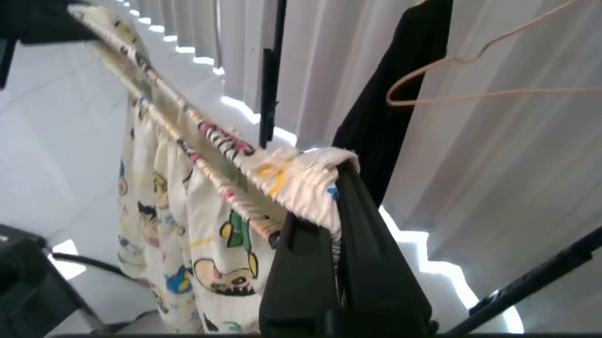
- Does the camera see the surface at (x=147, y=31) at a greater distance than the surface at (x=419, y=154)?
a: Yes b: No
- a
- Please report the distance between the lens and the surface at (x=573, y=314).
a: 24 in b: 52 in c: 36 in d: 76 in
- c
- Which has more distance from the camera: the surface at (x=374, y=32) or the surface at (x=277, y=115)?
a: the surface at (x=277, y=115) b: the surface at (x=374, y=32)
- a
